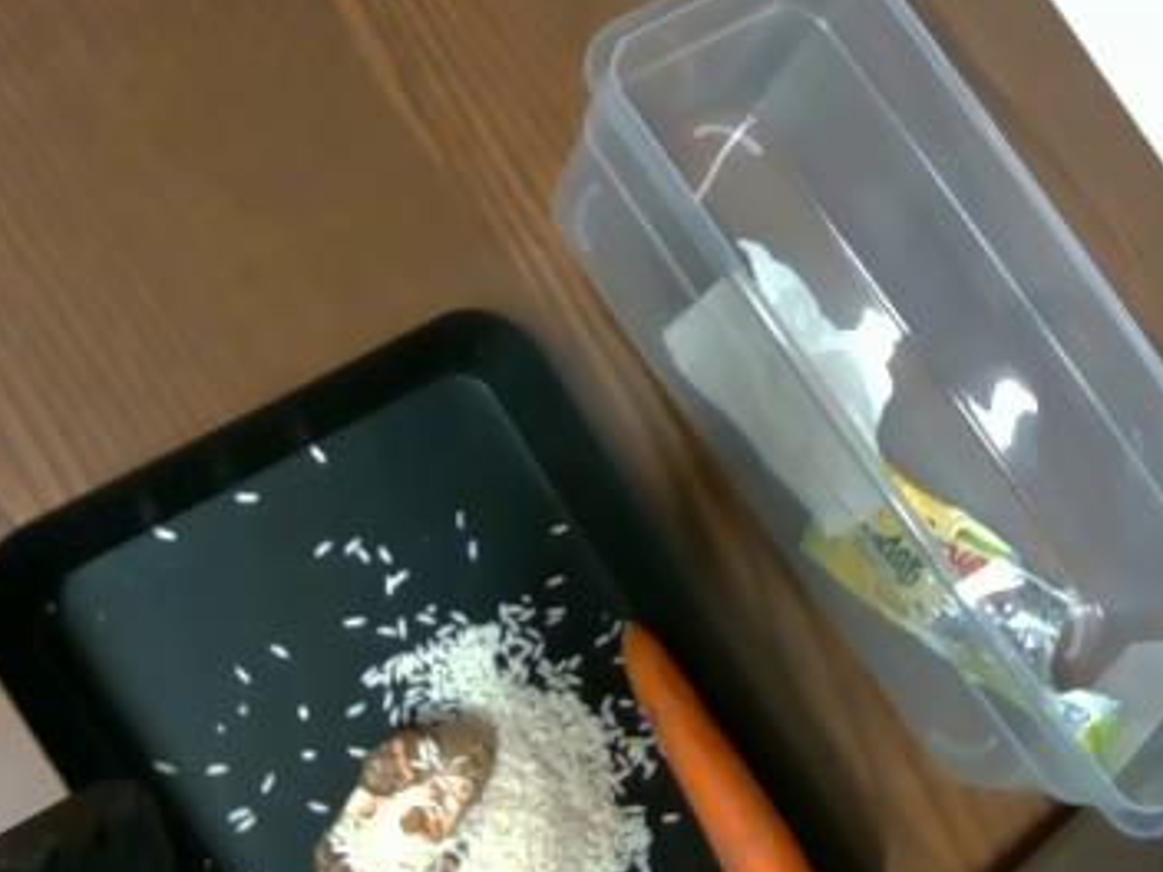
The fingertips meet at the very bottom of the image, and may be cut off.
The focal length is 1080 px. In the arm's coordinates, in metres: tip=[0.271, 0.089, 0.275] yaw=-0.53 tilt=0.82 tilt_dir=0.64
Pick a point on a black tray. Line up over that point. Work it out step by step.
Black tray: at (120, 612)
Spot straight below the gripper: (327, 776)
Gap right in the image ≈ -0.068 m
Gap up in the image ≈ 0.048 m
Image right, in the arm's axes = (cos(yaw), sin(yaw)) = (cos(-0.53), sin(-0.53)) = (0.863, -0.506)
Image up, in the arm's axes = (-sin(yaw), cos(yaw)) = (0.506, 0.863)
Move = gap right × image right + gap up × image up = -0.068 × (0.863, -0.506) + 0.048 × (0.506, 0.863) = (-0.034, 0.076) m
New position = tip + move = (0.271, 0.089) + (-0.034, 0.076) = (0.237, 0.165) m
Length of the move = √((-0.034)² + 0.076²) = 0.083 m
Lined up before the move (within 0.02 m)? 0.083 ≥ 0.02, so no
